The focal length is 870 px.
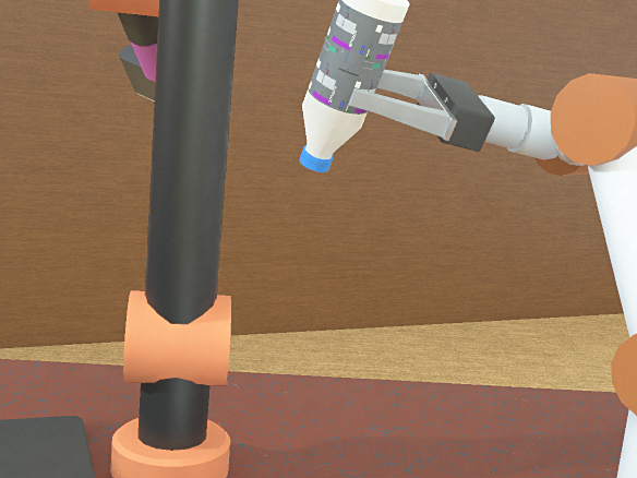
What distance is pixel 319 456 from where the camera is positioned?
2.661 feet

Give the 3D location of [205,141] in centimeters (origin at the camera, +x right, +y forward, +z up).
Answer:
(-8.5, 66.5, 7.4)

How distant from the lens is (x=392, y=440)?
0.860 metres

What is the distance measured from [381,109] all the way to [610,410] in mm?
467

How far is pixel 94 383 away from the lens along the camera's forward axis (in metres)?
0.935

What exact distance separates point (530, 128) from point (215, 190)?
33.4cm

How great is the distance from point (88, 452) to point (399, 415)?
32.9cm

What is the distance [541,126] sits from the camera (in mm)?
844

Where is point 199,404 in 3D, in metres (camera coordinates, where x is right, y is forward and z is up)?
(-0.099, 0.725, -0.137)

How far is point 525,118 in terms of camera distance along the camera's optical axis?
842mm

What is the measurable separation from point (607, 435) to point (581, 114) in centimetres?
44.3

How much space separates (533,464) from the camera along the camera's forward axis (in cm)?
83.4

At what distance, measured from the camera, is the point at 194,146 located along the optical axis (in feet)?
2.174

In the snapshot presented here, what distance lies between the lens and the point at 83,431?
2.604 ft
